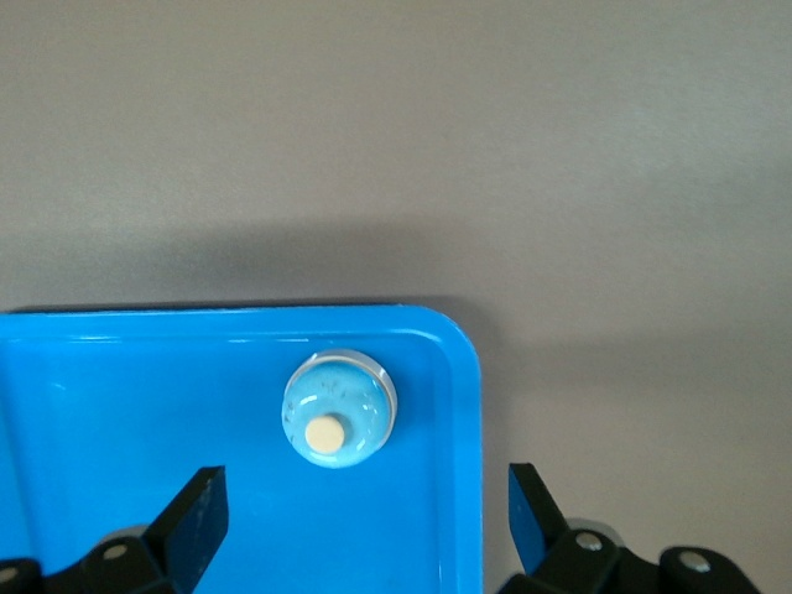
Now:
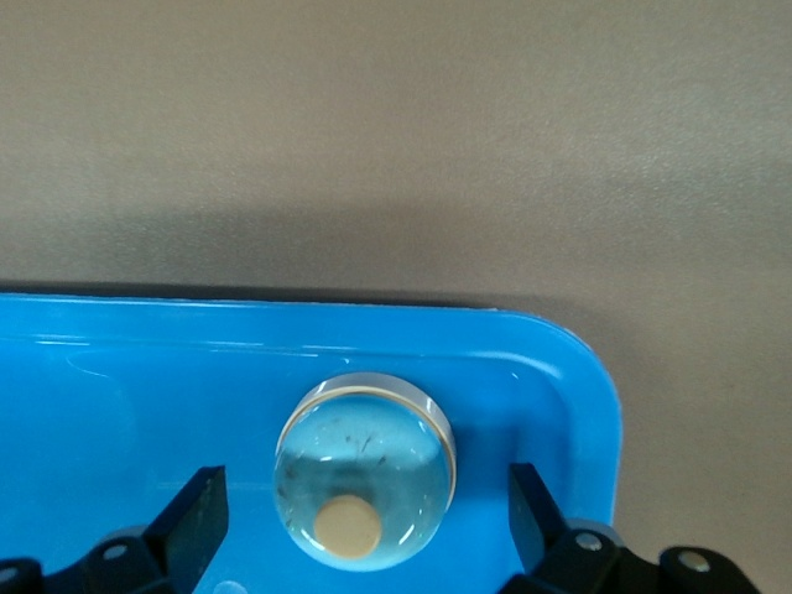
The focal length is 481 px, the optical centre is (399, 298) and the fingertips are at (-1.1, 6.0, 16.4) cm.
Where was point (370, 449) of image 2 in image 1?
[335, 389]
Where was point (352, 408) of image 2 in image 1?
[325, 368]
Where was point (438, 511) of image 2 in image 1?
[382, 428]
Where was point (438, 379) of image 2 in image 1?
[381, 350]
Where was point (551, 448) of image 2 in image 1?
[447, 388]
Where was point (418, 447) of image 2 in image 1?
[365, 388]
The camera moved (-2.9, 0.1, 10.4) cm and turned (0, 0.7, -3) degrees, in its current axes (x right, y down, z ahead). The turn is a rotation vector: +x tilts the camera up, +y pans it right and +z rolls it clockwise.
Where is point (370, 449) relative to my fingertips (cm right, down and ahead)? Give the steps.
Same point in image 1: (335, 389)
Lens distortion: small
With the camera's turn undone = (335, 389) rotated by (0, -0.7, 3) degrees = (324, 386)
Parallax in y = 386 - 449 = -63 px
Pixels from centre = 386 - 298 = 88 px
Depth = (focal length * move down - pixels from centre * move ahead) / parallax = (481 * 0.1 - 88 * 10.4) / (-63) = (48.1 - 915.2) / (-63) = -867.1 / (-63) = 13.8 cm
Right of the camera = (x - centre x) * depth / focal length = (370 - 399) * 13.8 / 481 = -0.8 cm
Down from the camera = (y - centre y) * depth / focal length = (449 - 298) * 13.8 / 481 = 4.3 cm
From the fingertips = (right, down, depth) - fingertips = (-0.8, 4.3, 13.8) - (-1.1, 6.0, 16.4) = (0.3, -1.7, -2.6) cm
Would the fingertips close on that exact spot? no
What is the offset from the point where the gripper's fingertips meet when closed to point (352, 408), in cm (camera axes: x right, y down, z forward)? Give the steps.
Same point in image 1: (325, 368)
Lens distortion: small
With the camera's turn undone = (325, 368) rotated by (0, -0.7, 3) degrees = (315, 364)
Parallax in y = 364 - 408 = -44 px
Pixels from centre = 364 - 298 = 66 px
Depth = (focal length * move down - pixels from centre * move ahead) / parallax = (481 * 0.1 - 66 * 10.4) / (-44) = (48.1 - 686.4) / (-44) = -638.3 / (-44) = 14.5 cm
Right of the camera = (x - centre x) * depth / focal length = (352 - 399) * 14.5 / 481 = -1.4 cm
Down from the camera = (y - centre y) * depth / focal length = (408 - 298) * 14.5 / 481 = 3.3 cm
From the fingertips = (right, down, depth) - fingertips = (-1.4, 3.3, 14.5) - (-1.1, 6.0, 16.4) = (-0.3, -2.7, -1.9) cm
Would the fingertips close on that exact spot? no
